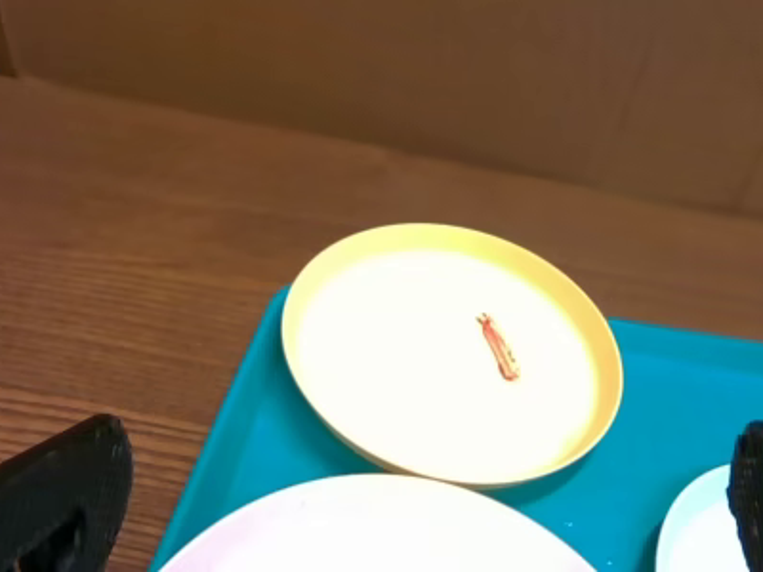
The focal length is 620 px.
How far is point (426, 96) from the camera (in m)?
0.593
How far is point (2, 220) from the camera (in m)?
0.403
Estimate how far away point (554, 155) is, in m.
0.609
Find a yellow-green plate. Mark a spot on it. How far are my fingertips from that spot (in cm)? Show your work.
Where the fingertips would meet: at (425, 449), depth ~ 9.5 cm
Yellow-green plate: at (453, 349), depth ~ 35.7 cm
Ahead = object depth - fingertip depth = 35.7 - 9.5 = 26.2 cm
Right of the fingertips ~ 1.3 cm
Down from the fingertips ~ 3.5 cm
Distance = sqrt(ahead**2 + right**2 + down**2) = sqrt(26.2**2 + 1.3**2 + 3.5**2) = 26.5 cm
